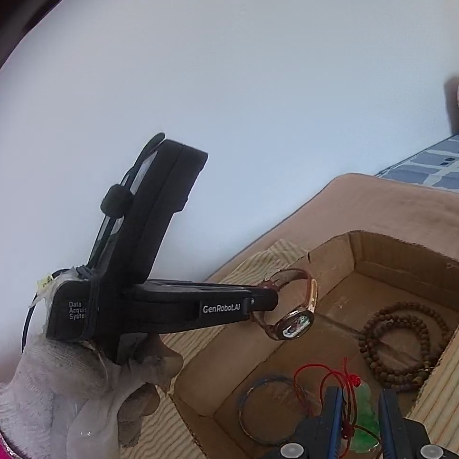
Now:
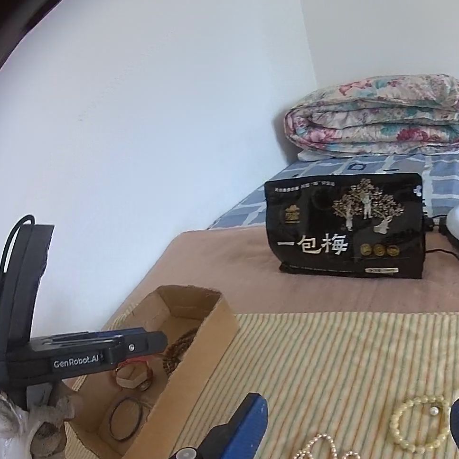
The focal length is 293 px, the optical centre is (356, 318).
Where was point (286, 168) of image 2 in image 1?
[450, 137]
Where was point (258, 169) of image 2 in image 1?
[428, 130]
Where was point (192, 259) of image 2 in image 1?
[369, 207]
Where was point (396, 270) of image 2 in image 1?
out of view
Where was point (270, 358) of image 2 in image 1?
out of view
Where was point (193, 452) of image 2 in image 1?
on the gripper
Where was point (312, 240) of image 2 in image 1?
out of view
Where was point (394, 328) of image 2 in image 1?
out of view
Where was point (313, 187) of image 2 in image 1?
out of view
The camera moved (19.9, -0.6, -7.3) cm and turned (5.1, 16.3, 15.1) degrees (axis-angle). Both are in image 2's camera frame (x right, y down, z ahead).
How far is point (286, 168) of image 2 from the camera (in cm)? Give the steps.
In image 1: (450, 137)
Lens distortion: too large to triangulate
Depth by eye ≈ 109.1 cm
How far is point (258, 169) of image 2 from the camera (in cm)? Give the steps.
In image 1: (428, 130)
Lens distortion: too large to triangulate
Depth by eye ≈ 93.4 cm
